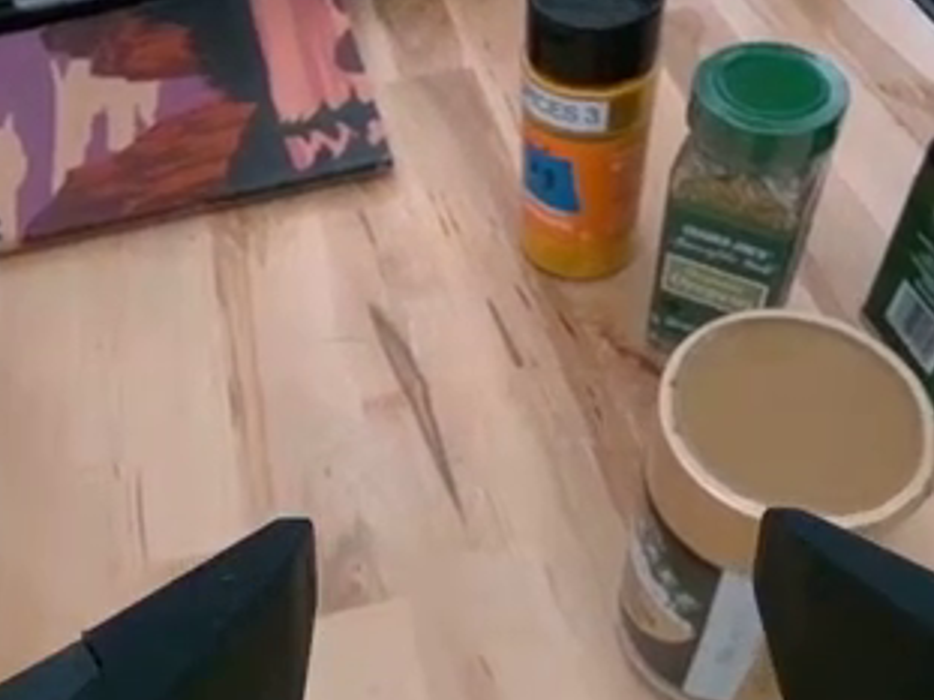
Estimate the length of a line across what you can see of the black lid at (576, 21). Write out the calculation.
True size ≈ 4.1 cm
Opposite edges: (527, 21), (659, 21)
Size in pixels = 659 - 527 = 132 px
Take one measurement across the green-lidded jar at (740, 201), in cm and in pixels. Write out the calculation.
True size ≈ 4.3 cm
Opposite edges: (670, 183), (810, 219)
Size in pixels = √((810 - 670)² + (219 - 183)²) = 145 px
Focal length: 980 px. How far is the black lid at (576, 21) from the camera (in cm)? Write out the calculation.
Distance = focal length · true size / size in pixels = 980 · 4.1 / 132 = 30.4 cm
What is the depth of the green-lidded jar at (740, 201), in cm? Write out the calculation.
Distance = focal length · true size / size in pixels = 980 · 4.3 / 145 = 29.1 cm
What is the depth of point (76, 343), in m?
0.373
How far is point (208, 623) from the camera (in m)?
0.076
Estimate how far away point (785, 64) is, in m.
0.284
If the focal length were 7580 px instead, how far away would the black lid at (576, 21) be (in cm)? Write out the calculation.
Distance = focal length · true size / size in pixels = 7580 · 4.1 / 132 = 235.4 cm
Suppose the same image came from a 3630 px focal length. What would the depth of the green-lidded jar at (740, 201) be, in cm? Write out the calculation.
Distance = focal length · true size / size in pixels = 3630 · 4.3 / 145 = 107.6 cm
